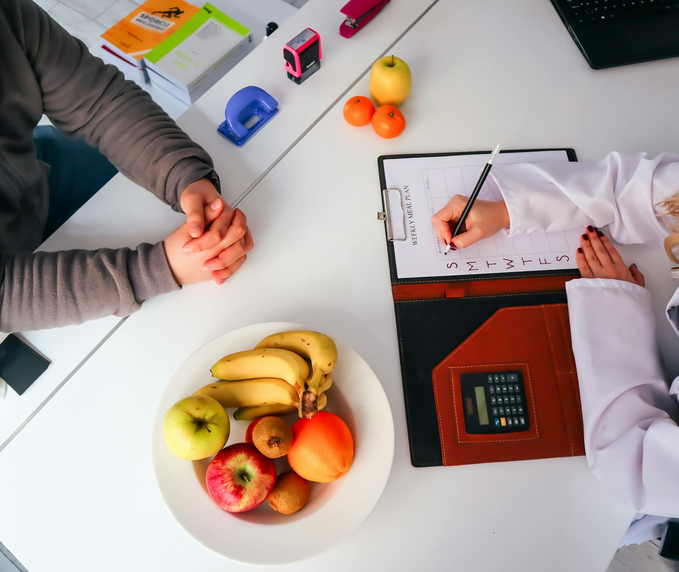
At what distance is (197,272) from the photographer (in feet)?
2.21

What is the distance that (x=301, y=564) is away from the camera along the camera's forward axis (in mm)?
561

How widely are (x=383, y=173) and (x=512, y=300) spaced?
0.32 metres

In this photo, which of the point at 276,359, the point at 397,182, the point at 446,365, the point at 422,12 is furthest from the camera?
the point at 422,12

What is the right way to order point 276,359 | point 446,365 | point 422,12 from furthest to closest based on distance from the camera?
point 422,12
point 446,365
point 276,359

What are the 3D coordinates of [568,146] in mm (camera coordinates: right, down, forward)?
(453, -277, 852)

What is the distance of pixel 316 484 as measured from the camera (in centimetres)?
56

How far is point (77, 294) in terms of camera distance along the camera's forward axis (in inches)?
24.7

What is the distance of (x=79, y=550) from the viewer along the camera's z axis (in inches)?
21.9

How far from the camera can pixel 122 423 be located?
0.61 metres

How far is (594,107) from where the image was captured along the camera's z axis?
0.89 metres

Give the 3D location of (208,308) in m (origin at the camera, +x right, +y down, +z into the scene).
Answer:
(-0.21, 0.04, 0.69)

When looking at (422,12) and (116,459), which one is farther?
(422,12)

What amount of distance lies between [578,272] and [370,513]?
53 cm

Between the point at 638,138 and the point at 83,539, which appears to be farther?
the point at 638,138

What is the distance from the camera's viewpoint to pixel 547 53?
0.95 metres

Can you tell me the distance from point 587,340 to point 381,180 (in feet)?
1.42

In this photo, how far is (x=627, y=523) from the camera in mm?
595

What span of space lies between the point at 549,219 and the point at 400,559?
595 mm

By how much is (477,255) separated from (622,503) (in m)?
0.42

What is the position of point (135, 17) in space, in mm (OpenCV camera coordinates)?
(-597, -785, 1259)

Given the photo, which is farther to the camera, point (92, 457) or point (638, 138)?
point (638, 138)

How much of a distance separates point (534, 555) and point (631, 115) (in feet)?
2.80
